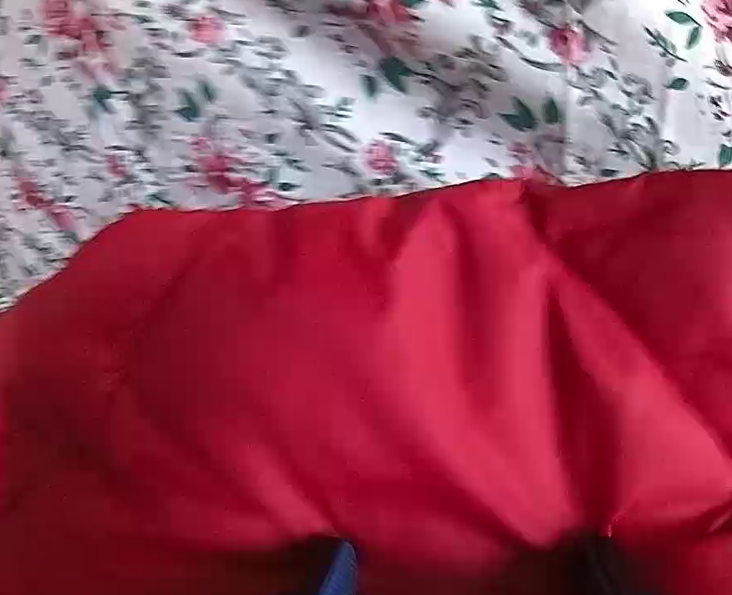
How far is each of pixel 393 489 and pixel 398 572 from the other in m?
0.021

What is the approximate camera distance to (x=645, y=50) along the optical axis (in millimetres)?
149

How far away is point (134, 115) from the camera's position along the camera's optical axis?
0.717 feet

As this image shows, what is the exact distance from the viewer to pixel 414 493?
4.10 inches

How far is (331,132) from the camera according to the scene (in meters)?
0.207

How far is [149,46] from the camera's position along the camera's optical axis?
197mm

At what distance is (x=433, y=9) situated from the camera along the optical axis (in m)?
0.166

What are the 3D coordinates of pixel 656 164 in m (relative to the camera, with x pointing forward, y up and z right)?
(0.173, 0.058, 0.108)

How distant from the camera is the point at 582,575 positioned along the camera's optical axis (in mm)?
89

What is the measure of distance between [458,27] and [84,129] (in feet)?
0.602

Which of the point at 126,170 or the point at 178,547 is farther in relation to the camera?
the point at 126,170

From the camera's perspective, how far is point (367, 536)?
0.350 ft

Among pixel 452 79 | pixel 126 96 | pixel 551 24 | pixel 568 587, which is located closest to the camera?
pixel 568 587

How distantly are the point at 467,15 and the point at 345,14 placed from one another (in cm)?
4.5

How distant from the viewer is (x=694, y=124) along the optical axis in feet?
0.517

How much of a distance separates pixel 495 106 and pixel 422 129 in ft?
0.101

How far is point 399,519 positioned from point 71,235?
0.264m

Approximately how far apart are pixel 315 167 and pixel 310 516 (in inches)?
5.99

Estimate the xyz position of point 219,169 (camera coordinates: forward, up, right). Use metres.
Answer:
(0.228, 0.061, -0.069)

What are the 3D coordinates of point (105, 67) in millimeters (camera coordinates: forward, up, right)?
(205, 115, -126)

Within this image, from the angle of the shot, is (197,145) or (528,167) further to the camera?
(197,145)

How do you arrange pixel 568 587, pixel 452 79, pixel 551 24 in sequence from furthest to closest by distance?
pixel 452 79 → pixel 551 24 → pixel 568 587

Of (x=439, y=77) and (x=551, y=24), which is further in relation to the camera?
(x=439, y=77)
